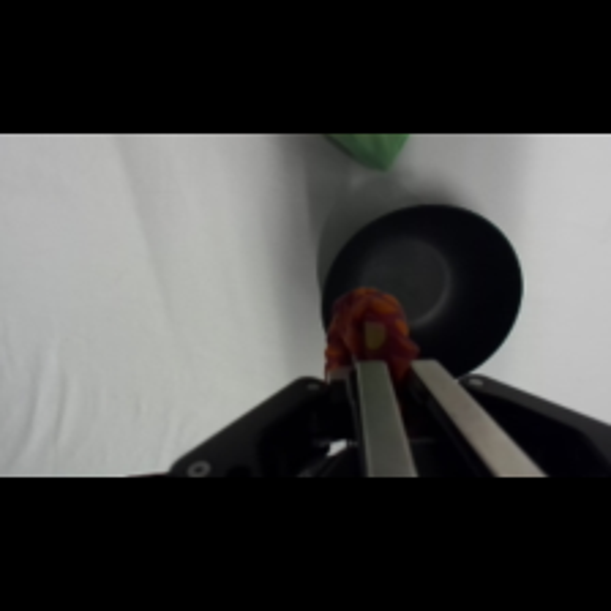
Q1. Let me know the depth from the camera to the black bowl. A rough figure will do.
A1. roughly 338 millimetres

